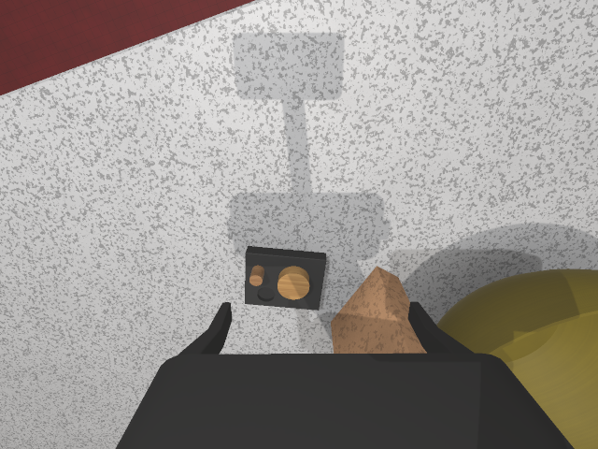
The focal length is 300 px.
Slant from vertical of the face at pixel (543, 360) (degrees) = 50
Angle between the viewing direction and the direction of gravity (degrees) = 26
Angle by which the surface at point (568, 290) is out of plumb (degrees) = 12
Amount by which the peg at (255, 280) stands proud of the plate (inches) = 0.6
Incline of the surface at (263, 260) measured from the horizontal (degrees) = 1
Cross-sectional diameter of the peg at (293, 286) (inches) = 1.0
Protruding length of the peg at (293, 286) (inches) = 0.4
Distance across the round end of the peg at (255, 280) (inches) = 0.4
